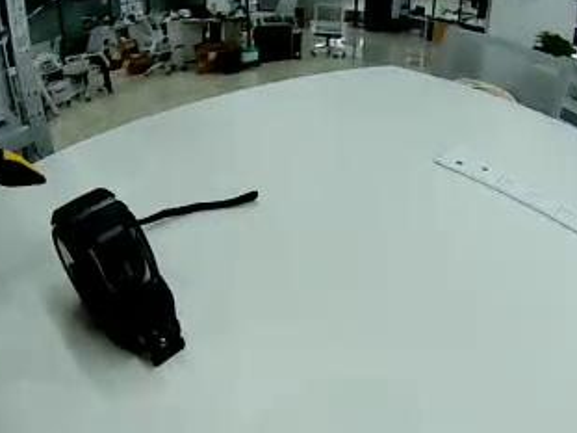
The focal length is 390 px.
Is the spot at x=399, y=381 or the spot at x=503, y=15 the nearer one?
the spot at x=399, y=381
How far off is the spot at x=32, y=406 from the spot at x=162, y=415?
3.5 inches
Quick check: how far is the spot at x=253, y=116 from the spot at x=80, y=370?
19.2 inches
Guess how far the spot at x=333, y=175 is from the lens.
16.7 inches
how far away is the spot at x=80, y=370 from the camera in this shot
8.1 inches
